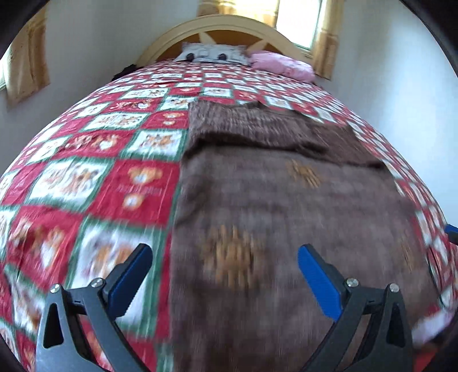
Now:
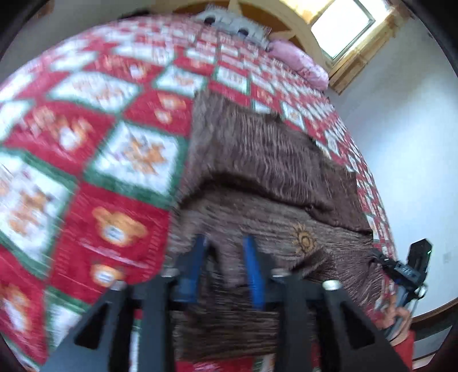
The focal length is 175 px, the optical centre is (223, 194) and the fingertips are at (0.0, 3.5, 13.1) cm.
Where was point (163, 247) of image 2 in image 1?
[174, 180]
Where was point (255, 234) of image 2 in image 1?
[249, 168]
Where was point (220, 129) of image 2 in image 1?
[210, 117]
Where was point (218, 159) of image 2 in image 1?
[209, 129]
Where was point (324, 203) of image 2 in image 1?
[313, 143]
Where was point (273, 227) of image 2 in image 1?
[266, 163]
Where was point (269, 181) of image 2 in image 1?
[255, 136]
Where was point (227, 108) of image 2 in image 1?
[213, 106]
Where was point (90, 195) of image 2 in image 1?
[124, 164]
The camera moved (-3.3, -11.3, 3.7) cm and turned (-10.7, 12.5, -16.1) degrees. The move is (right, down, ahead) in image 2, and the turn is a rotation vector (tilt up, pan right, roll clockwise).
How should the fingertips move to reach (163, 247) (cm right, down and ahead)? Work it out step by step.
Same point in image 1: (174, 180)
Lens distortion: small
Without the rotation = (174, 180) rotated by (10.7, -12.5, 16.1) degrees = (138, 123)
Parallax in y = 123 − 247 = -124 px
Pixels from centre = 123 − 194 = -71 px
Depth = (focal length × move down − pixels from centre × move ahead) ÷ parallax = (175 × (-11.3) − (-71) × 3.7) ÷ (-124) = (-1977.5 − (-262.7)) ÷ (-124) = -1714.8 ÷ (-124) = 13.8 cm
Right of the camera ≈ -5.2 cm
Down from the camera ≈ 4.6 cm
Offset = (right, down, depth) − fingertips = (-5.2, 4.6, 13.8) − (0.0, 3.5, 13.1) = (-5.2, 1.1, 0.7) cm
Would the fingertips close on that exact spot? no
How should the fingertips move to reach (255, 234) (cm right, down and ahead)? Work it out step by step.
Same point in image 1: (249, 168)
Lens distortion: small
Without the rotation = (249, 168) rotated by (10.7, -12.5, 16.1) degrees = (222, 137)
Parallax in y = 137 − 234 = -97 px
Pixels from centre = 137 − 194 = -57 px
Depth = (focal length × move down − pixels from centre × move ahead) ÷ parallax = (175 × (-11.3) − (-57) × 3.7) ÷ (-97) = (-1977.5 − (-210.9)) ÷ (-97) = -1766.6 ÷ (-97) = 18.2 cm
Right of the camera = (x − centre x) × depth ÷ focal length = (255 − 223) × 18.2 ÷ 175 = 3.3 cm
Down from the camera = (y − centre y) × depth ÷ focal length = (234 − 194) × 18.2 ÷ 175 = 4.2 cm
Offset = (right, down, depth) − fingertips = (3.3, 4.2, 18.2) − (0.0, 3.5, 13.1) = (3.3, 0.7, 5.1) cm
Would the fingertips close on that exact spot? no
